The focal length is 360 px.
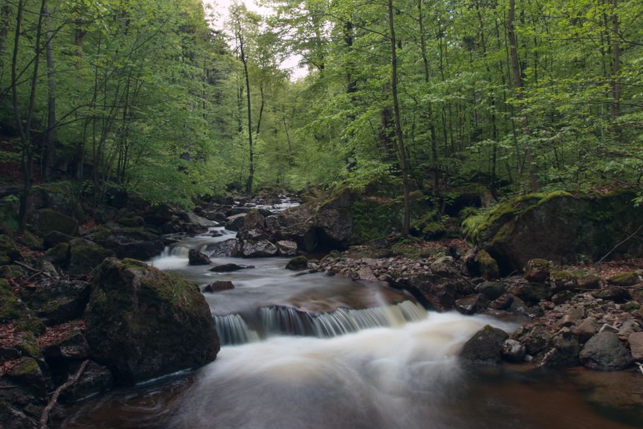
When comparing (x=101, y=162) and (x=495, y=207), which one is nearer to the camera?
(x=495, y=207)

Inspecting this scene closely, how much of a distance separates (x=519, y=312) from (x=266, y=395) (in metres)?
5.67

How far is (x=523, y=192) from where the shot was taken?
11618mm

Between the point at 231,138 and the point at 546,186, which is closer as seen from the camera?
the point at 546,186

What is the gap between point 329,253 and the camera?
13182 mm

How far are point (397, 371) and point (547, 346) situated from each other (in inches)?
96.6

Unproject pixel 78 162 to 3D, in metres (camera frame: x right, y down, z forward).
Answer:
(-9.53, -2.03, 14.31)

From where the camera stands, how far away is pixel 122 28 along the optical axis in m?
13.6

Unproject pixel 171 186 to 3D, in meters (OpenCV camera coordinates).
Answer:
(-6.34, -1.19, 15.37)

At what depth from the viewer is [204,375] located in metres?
5.78

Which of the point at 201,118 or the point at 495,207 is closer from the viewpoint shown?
the point at 495,207

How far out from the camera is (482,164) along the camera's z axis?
1490 centimetres

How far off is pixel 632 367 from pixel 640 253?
4.71 meters

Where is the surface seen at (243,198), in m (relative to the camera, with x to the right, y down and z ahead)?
(-6.29, -1.31, 29.26)

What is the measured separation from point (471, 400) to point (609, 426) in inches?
60.4

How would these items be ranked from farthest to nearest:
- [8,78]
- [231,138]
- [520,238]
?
[231,138]
[8,78]
[520,238]

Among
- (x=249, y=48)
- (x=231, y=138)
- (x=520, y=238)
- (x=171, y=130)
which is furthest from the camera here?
(x=231, y=138)

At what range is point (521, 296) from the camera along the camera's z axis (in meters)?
8.18

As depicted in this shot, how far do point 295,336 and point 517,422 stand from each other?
4096mm

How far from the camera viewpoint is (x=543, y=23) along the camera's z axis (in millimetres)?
11608

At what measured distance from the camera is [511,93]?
12.8 meters

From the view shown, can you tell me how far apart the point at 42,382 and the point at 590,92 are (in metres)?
10.3

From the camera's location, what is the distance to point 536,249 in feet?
29.8
